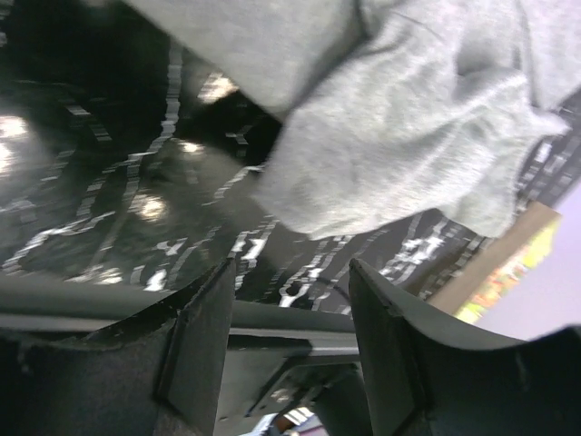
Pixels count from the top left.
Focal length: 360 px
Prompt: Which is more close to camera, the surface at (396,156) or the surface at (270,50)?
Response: the surface at (270,50)

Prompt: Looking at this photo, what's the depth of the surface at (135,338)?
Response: 7.0 cm

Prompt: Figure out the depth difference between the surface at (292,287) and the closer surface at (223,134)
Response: 9.9 cm

